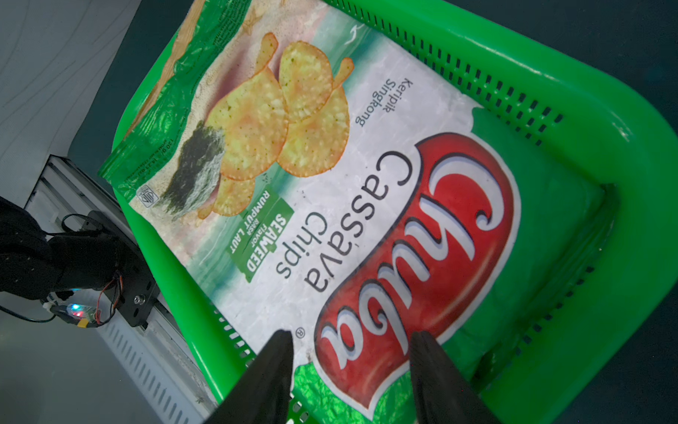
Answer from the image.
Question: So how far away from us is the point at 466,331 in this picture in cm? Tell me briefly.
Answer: It's roughly 12.4 centimeters from the lens.

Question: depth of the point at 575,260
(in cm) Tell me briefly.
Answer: Roughly 12.4 centimeters.

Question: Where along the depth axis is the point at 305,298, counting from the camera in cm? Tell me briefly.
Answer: Looks like 14.6 centimeters.

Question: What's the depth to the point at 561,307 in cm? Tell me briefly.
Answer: 12.4 centimeters from the camera.

